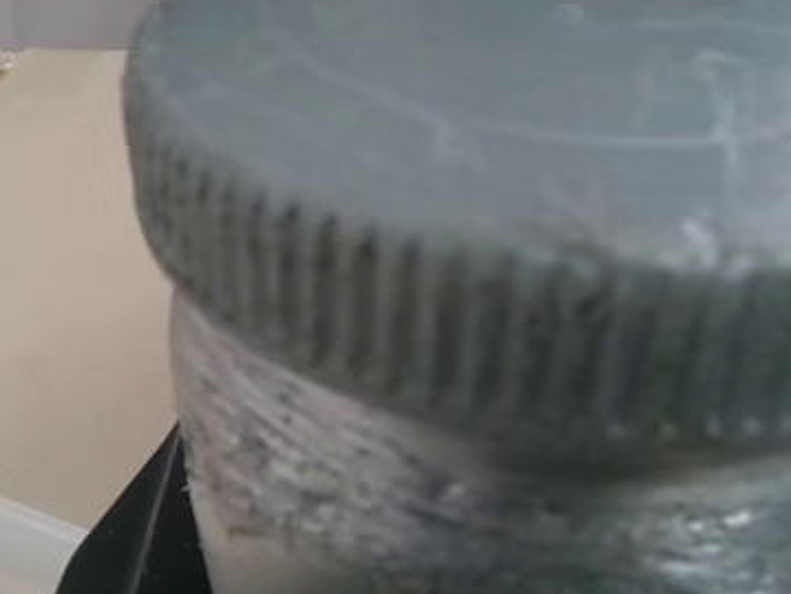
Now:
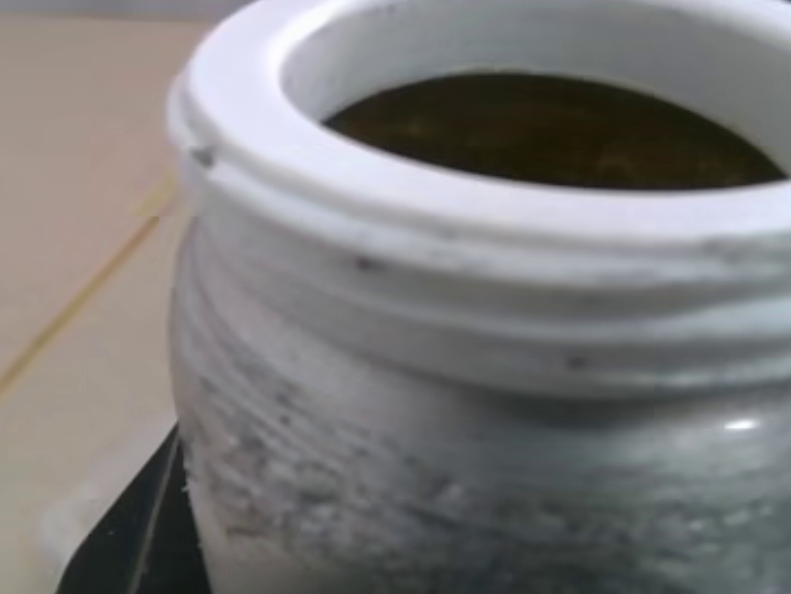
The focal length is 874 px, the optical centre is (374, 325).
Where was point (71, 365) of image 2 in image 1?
out of view
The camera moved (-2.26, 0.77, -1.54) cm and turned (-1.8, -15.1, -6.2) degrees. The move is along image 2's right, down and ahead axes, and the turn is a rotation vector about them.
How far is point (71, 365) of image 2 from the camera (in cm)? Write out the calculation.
In image 1: out of view, so can't triangulate
Depth ≈ 33.7 cm
